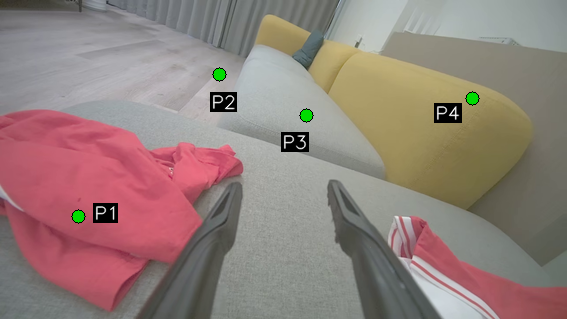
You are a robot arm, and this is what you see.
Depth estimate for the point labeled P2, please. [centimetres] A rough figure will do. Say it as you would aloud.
two hundred ten centimetres

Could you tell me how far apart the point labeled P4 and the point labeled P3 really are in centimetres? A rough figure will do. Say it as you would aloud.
forty-eight centimetres

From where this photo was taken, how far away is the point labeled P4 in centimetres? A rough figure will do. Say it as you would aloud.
sixty centimetres

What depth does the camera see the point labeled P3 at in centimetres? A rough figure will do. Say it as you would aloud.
seventy-two centimetres

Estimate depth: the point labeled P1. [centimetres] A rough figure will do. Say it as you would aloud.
fifteen centimetres

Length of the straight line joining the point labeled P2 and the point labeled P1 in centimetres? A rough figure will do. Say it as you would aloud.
two hundred twenty-three centimetres

